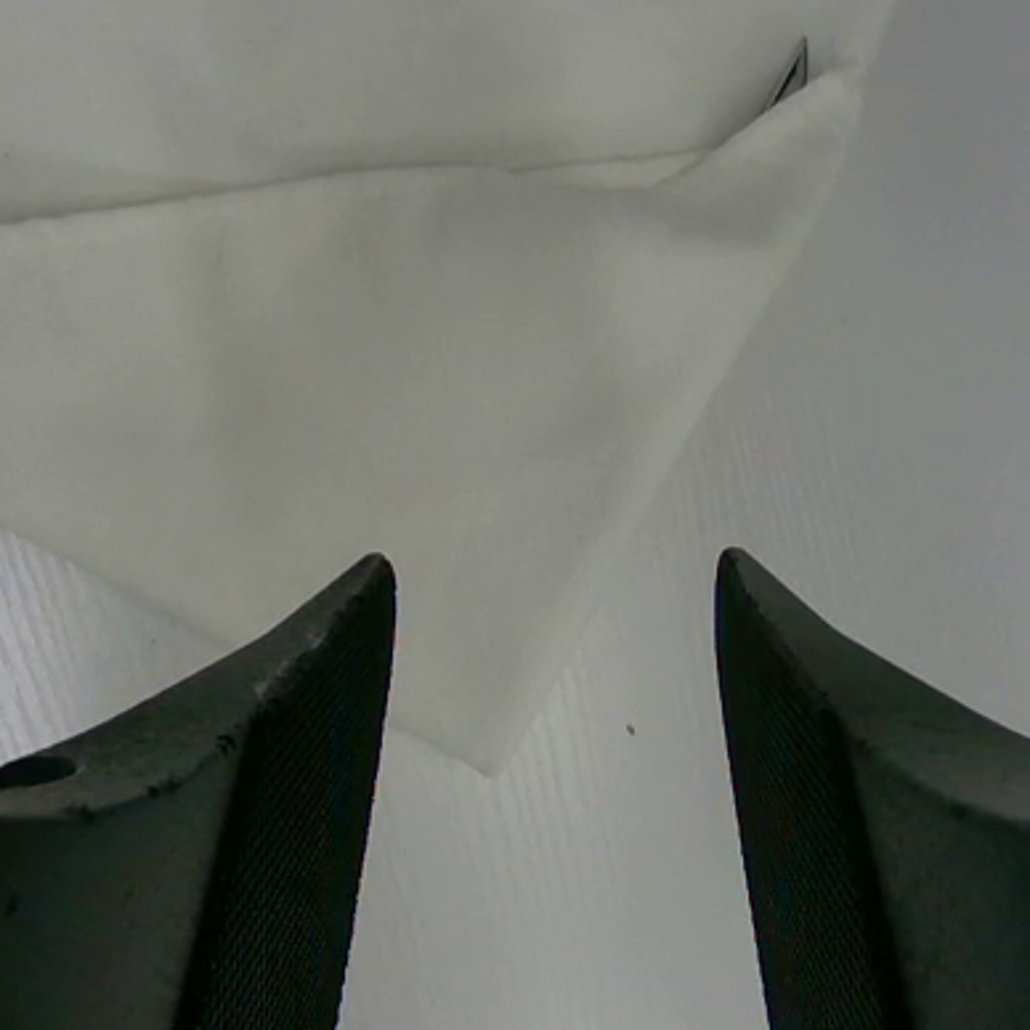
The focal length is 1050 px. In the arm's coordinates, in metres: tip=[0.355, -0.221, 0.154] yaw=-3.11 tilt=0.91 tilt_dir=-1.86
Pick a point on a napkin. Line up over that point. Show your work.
Napkin: pixel (359, 383)
Going straight down, the gripper lands at: (360, 495)
Error right in the picture ~ 0.000 m
Error up in the picture ~ 0.029 m
Picture right, in the arm's axes = (cos(yaw), sin(yaw)) = (cos(-3.11), sin(-3.11)) = (-1.000, -0.032)
Picture up, in the arm's axes = (-sin(yaw), cos(yaw)) = (0.032, -1.000)
Move = error right * picture right + error up * picture up = 0.000 * (-1.000, -0.032) + 0.029 * (0.032, -1.000) = (0.001, -0.029) m
Goal = tip + move = (0.355, -0.221) + (0.001, -0.029) = (0.356, -0.250) m
Length of the move = sqrt(0.001**2 + (-0.029)**2) = 0.029 m
Lined up to begin with (within 0.02 m)? 0.029 >= 0.02, so no
